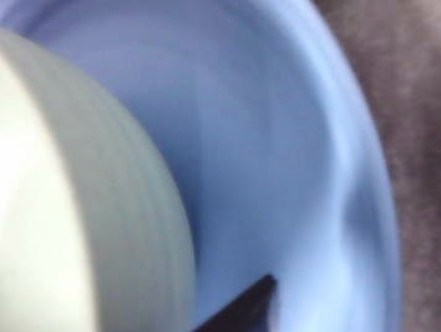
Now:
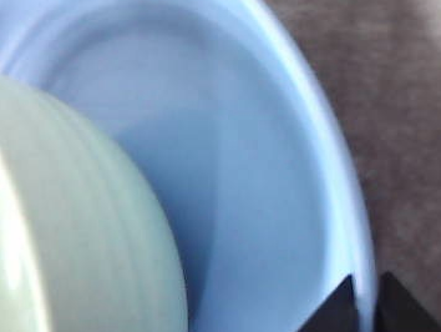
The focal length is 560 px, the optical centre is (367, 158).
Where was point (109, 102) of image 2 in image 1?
out of view
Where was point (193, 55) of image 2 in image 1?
out of view
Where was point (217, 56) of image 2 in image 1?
out of view
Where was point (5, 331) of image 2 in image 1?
out of view
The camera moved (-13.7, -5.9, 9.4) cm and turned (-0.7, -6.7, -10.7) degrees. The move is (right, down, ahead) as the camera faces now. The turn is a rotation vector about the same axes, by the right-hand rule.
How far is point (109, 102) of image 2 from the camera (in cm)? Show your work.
Same point in image 1: out of view, so can't triangulate
Depth ≈ 17.9 cm
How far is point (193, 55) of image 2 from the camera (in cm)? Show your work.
Same point in image 1: out of view, so can't triangulate
Depth ≈ 16.0 cm
